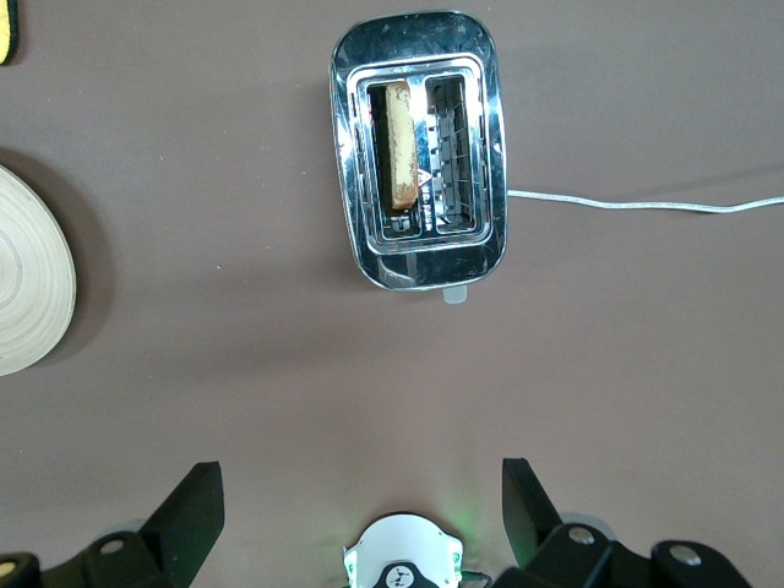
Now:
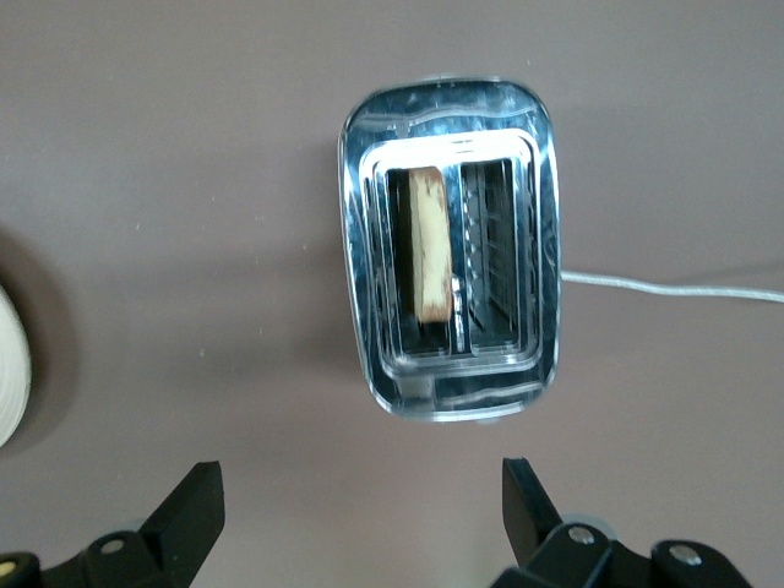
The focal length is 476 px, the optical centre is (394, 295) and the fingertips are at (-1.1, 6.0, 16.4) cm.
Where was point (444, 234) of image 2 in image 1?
[411, 128]
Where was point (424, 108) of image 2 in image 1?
[395, 35]
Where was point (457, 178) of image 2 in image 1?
[422, 90]
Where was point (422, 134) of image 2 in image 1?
[393, 55]
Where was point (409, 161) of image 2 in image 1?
[385, 77]
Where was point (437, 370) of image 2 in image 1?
[411, 246]
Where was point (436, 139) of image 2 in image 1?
[405, 59]
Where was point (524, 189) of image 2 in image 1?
[475, 100]
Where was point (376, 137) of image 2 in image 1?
[358, 58]
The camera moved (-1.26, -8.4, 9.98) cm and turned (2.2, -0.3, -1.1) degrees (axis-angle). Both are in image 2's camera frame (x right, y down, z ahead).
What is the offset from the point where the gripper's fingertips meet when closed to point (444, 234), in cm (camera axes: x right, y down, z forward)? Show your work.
In image 1: (411, 128)
Lens distortion: small
Corrected for the turn = (411, 128) rotated by (-2.2, 0.3, 1.1) degrees = (416, 149)
Shift in y = 149 - 234 = -85 px
Pixels from centre = 149 - 295 = -146 px
Depth = (focal length · move down - pixels from centre · move ahead) / shift = (476 · (-8.4) - (-146) · 9.98) / (-85) = (-3998.4 - (-1457.08)) / (-85) = -2541.32 / (-85) = 29.9 cm
Right of the camera = (x - centre x) · depth / focal length = (444 - 394) · 29.9 / 476 = 3.1 cm
Down from the camera = (y - centre y) · depth / focal length = (234 - 295) · 29.9 / 476 = -3.8 cm
Offset = (right, down, depth) - fingertips = (3.1, -3.8, 29.9) - (-1.1, 6.0, 16.4) = (4.2, -9.8, 13.5) cm
Would the fingertips close on that exact spot? no
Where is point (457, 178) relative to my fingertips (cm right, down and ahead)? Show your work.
In image 1: (422, 90)
Lens distortion: small
Corrected for the turn = (422, 90) rotated by (-2.2, 0.3, 1.1) degrees = (428, 112)
Shift in y = 112 - 178 = -66 px
Pixels from centre = 112 - 295 = -183 px
Depth = (focal length · move down - pixels from centre · move ahead) / shift = (476 · (-8.4) - (-183) · 9.98) / (-66) = (-3998.4 - (-1826.34)) / (-66) = -2172.06 / (-66) = 32.9 cm
Right of the camera = (x - centre x) · depth / focal length = (457 - 394) · 32.9 / 476 = 4.4 cm
Down from the camera = (y - centre y) · depth / focal length = (178 - 295) · 32.9 / 476 = -8.1 cm
Offset = (right, down, depth) - fingertips = (4.4, -8.1, 32.9) - (-1.1, 6.0, 16.4) = (5.5, -14.1, 16.5) cm
Would the fingertips close on that exact spot? no
